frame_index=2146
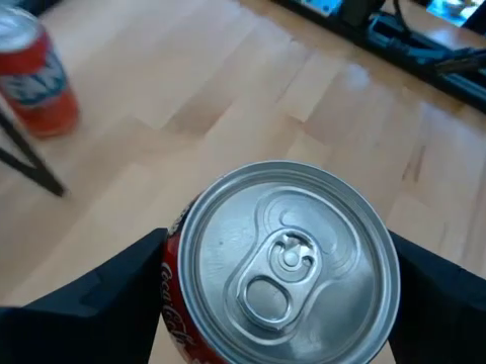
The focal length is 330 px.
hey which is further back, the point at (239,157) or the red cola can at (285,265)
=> The point at (239,157).
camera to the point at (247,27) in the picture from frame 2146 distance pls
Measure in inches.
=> 19.5 inches.
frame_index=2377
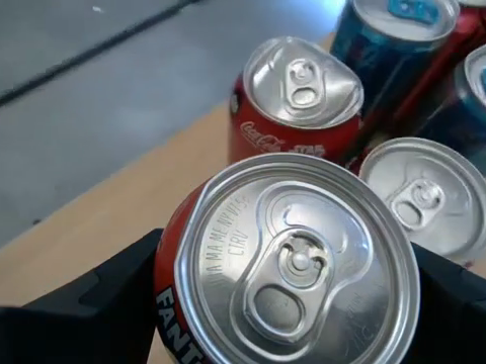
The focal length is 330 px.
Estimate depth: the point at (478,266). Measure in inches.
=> 15.7 inches.
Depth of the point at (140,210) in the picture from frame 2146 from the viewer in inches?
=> 13.4 inches.
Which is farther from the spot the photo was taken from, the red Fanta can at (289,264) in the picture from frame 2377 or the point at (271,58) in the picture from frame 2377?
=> The point at (271,58) in the picture from frame 2377.
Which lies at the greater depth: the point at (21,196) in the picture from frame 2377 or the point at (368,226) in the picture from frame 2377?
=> The point at (21,196) in the picture from frame 2377.
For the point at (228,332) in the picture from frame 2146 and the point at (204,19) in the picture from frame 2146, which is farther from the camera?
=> The point at (204,19) in the picture from frame 2146.
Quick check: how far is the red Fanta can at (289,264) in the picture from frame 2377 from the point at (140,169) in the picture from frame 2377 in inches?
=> 8.4 inches.
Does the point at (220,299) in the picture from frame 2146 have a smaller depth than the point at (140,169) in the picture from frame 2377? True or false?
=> True.
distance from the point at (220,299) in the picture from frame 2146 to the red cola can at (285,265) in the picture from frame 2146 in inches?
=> 0.7 inches.
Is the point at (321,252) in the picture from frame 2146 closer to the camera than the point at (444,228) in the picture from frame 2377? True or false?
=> True.
